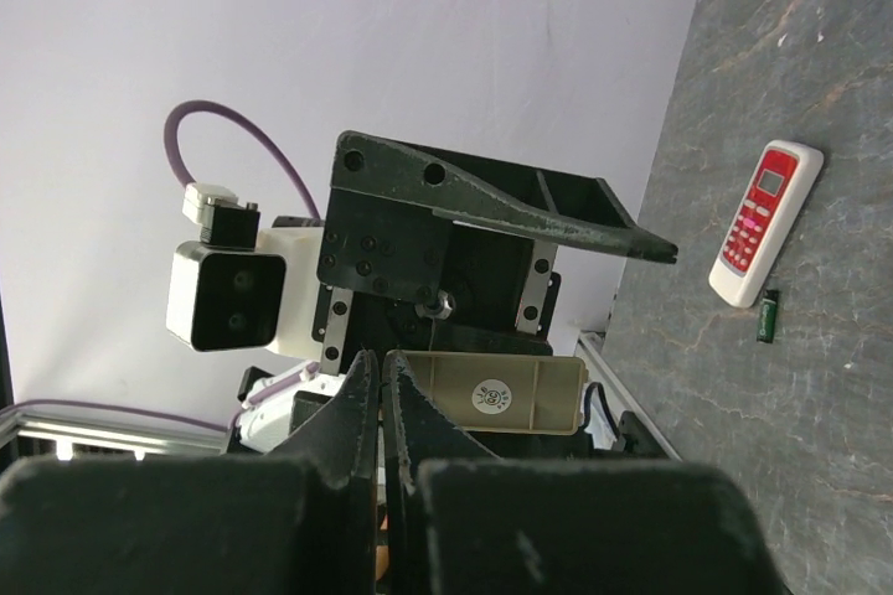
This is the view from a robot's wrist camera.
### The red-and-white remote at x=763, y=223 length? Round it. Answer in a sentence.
I make the red-and-white remote at x=763, y=223 about 13 cm.

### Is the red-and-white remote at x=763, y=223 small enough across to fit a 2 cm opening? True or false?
false

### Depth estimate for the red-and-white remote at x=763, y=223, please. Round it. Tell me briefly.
Roughly 42 cm from the viewpoint.

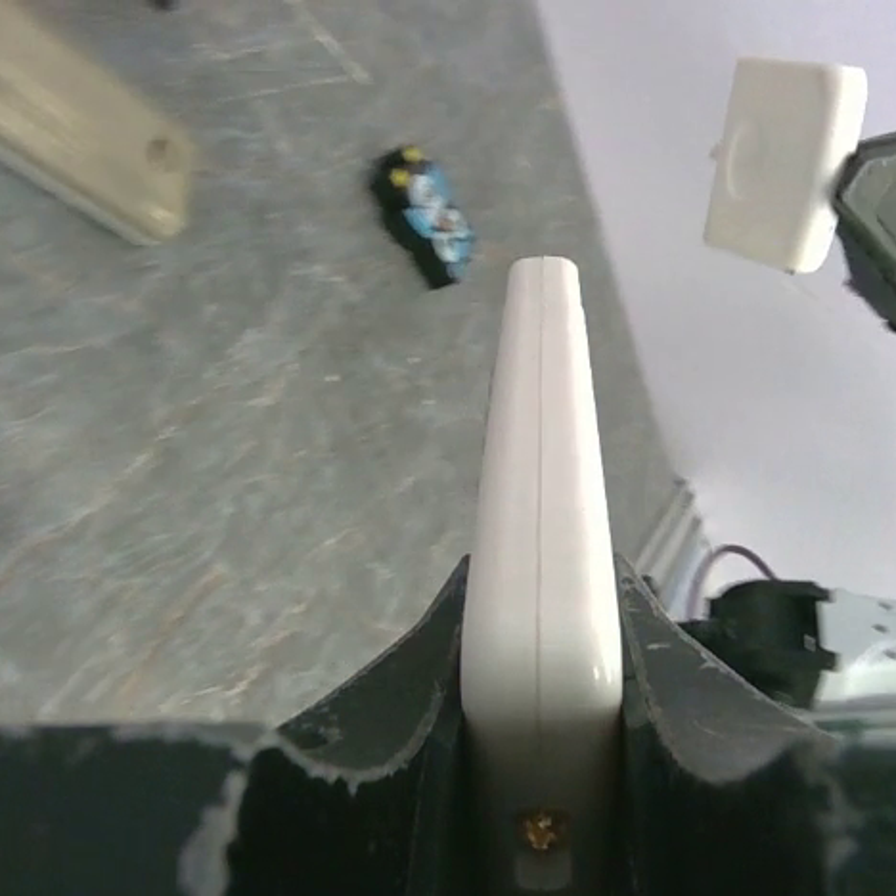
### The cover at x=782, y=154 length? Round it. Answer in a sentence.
I make the cover at x=782, y=154 about 5 cm.

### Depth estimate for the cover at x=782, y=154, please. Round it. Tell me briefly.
Roughly 20 cm from the viewpoint.

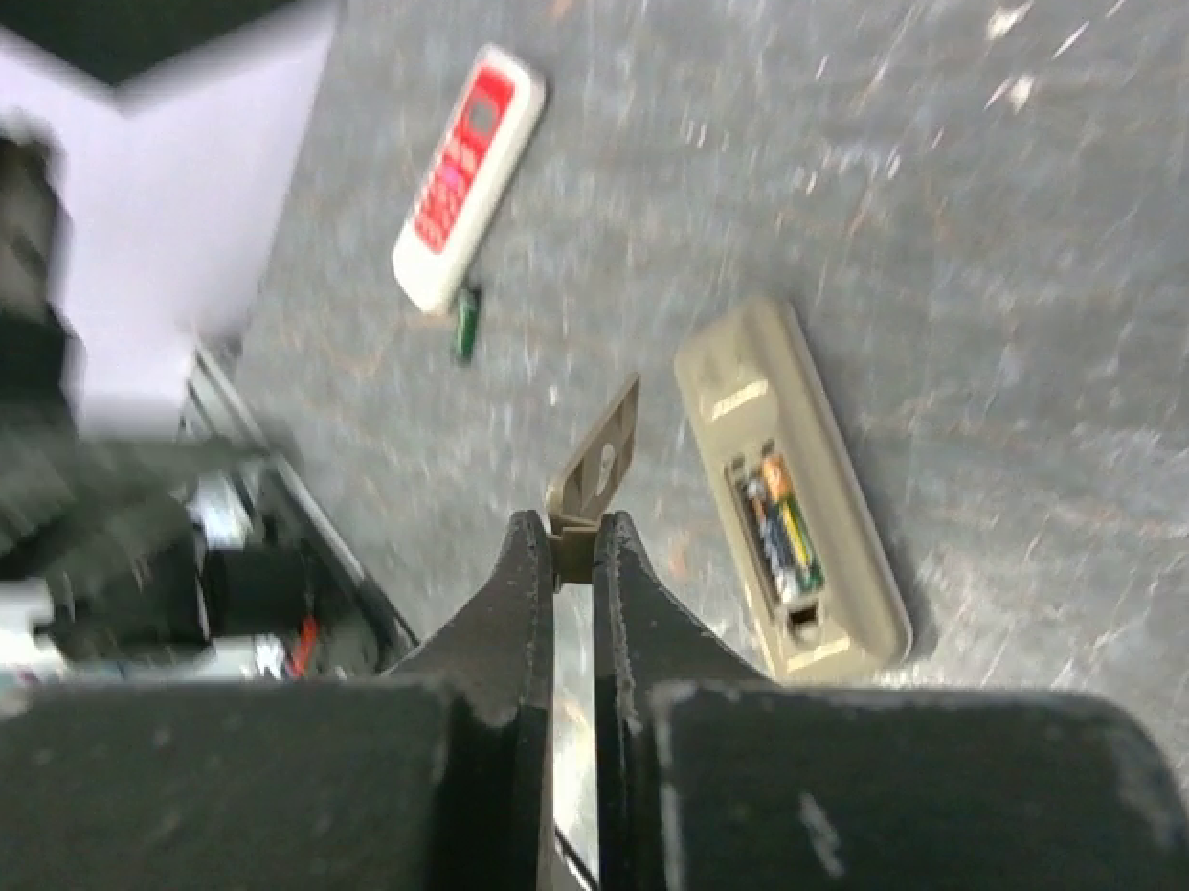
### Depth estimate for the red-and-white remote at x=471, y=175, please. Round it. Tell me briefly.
Roughly 43 cm from the viewpoint.

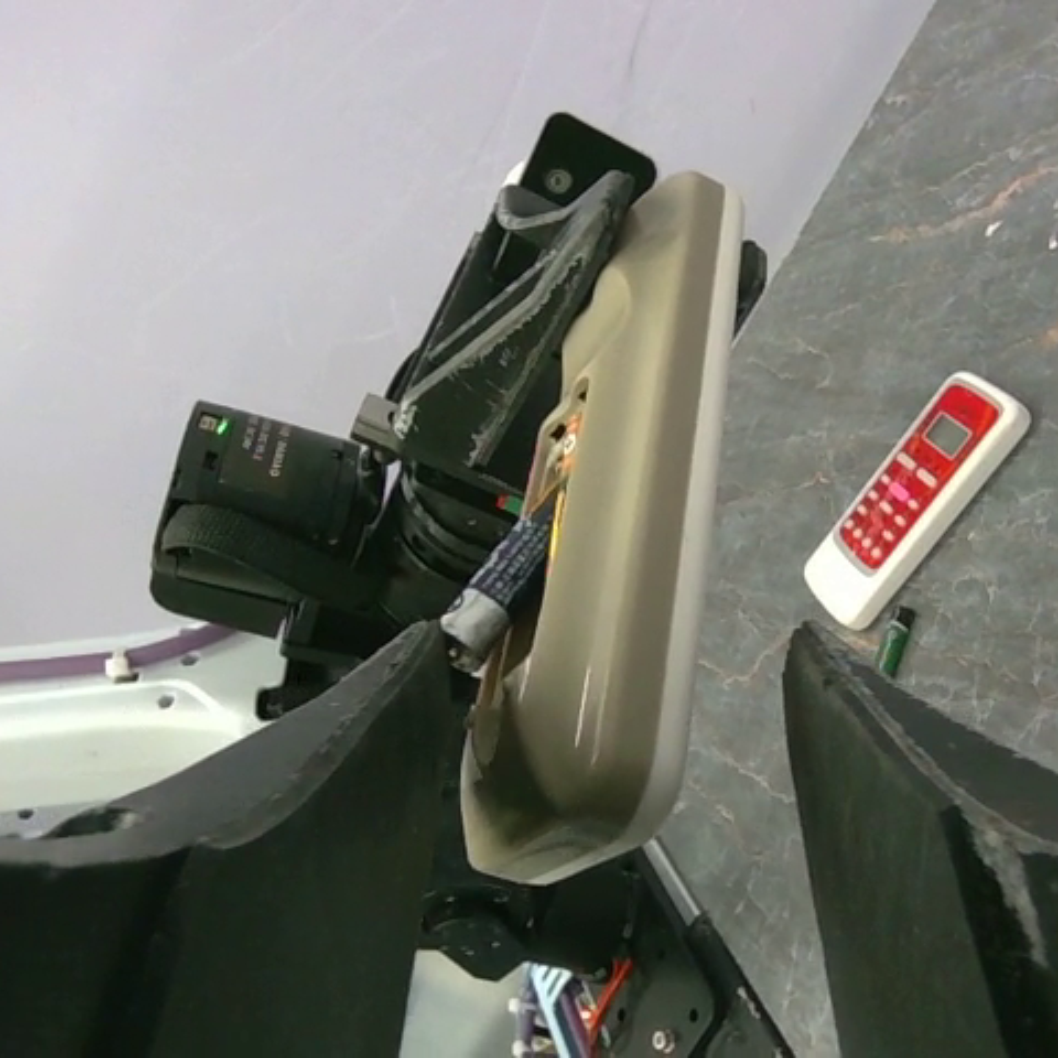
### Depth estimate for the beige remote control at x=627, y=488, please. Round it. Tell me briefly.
Roughly 14 cm from the viewpoint.

